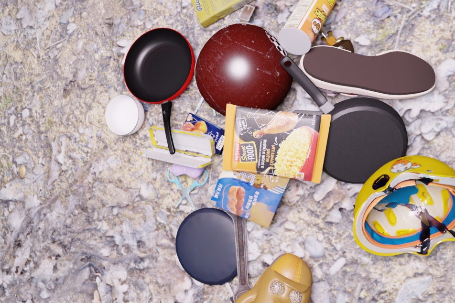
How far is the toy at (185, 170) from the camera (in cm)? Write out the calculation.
Opposite edges: (170, 169), (202, 174)
Physical size ≈ 8.5 cm
Apparent size = √((202 - 170)² + (174 - 169)²) = 32 px
Focal length ≈ 440 px
Depth = focal length · physical size / apparent size = 440 · 8.5 / 32 = 116.9 cm
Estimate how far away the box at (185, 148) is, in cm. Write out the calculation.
Opposite edges: (150, 138), (214, 152)
Physical size ≈ 17.2 cm
Apparent size = √((214 - 150)² + (152 - 138)²) = 66 px
Depth = focal length · physical size / apparent size = 440 · 17.2 / 66 = 114.7 cm
